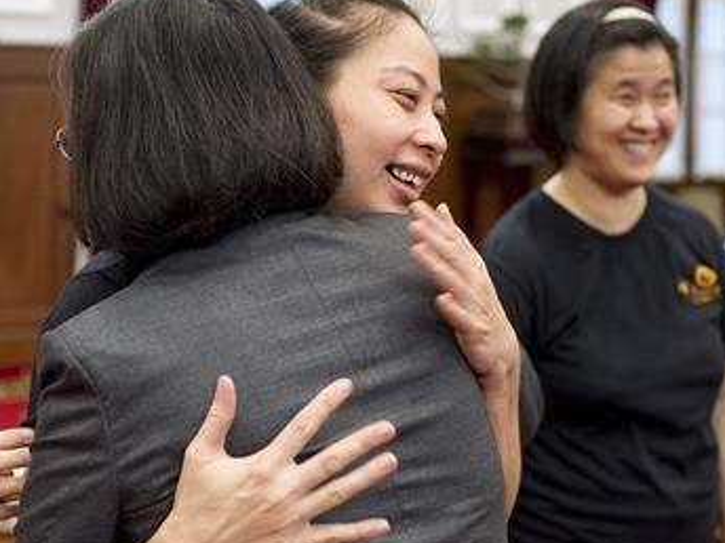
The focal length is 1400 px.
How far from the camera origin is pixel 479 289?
4.28 ft

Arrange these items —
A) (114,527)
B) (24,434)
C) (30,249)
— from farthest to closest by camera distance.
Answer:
(30,249) → (24,434) → (114,527)

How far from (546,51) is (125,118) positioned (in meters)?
1.30

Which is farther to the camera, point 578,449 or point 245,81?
point 578,449

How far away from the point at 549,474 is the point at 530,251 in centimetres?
35

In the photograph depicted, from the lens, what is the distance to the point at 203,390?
112 cm

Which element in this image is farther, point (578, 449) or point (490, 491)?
point (578, 449)

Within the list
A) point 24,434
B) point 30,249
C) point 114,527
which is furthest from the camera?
point 30,249

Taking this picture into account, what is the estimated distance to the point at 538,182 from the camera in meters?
8.63

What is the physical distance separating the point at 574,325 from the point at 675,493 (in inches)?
12.0

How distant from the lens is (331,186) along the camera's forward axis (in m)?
1.27

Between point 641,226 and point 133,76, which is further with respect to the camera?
point 641,226

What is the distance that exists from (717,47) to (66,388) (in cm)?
953

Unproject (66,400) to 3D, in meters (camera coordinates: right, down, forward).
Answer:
(-0.24, 0.11, 1.14)

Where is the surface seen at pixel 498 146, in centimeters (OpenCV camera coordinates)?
(78, -72, 809)

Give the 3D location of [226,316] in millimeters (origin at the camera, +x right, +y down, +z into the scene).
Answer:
(-113, 38, 1152)

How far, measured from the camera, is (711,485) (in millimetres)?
2268

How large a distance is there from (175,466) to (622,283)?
1216 millimetres

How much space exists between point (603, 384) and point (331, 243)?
3.31 feet

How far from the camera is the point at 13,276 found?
23.4ft

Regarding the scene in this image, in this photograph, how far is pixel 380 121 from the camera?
4.85ft

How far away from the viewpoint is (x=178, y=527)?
113 cm

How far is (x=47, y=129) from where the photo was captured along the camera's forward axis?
7068 mm
